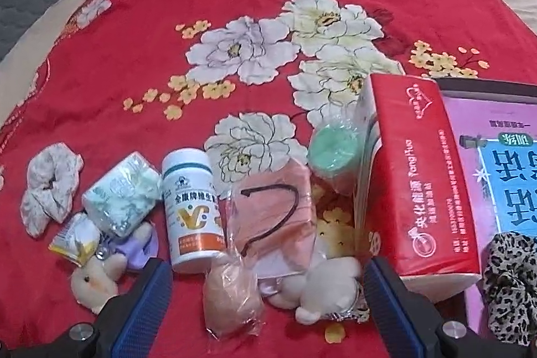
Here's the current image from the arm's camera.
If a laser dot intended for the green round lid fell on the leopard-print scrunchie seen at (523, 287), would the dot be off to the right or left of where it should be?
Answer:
right
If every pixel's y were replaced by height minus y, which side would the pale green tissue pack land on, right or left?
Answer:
left
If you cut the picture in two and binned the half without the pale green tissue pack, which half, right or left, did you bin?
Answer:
right
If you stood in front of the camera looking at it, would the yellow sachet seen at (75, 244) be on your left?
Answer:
no
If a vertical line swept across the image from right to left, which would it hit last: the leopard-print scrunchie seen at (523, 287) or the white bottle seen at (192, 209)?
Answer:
the white bottle
